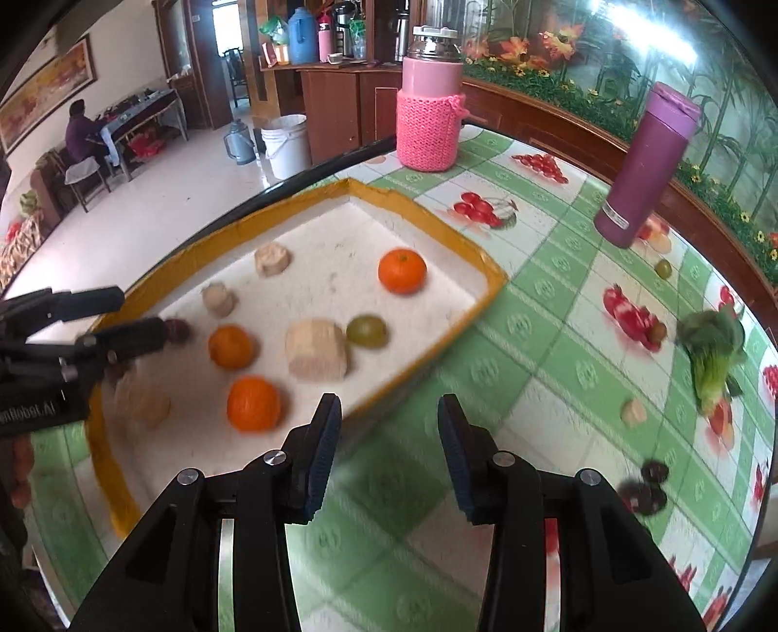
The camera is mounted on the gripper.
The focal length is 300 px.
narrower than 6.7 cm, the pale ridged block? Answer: Yes.
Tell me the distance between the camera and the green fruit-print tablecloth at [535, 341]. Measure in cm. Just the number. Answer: 20.6
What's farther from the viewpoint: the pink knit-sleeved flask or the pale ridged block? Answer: pink knit-sleeved flask
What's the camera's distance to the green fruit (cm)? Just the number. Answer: 18.8
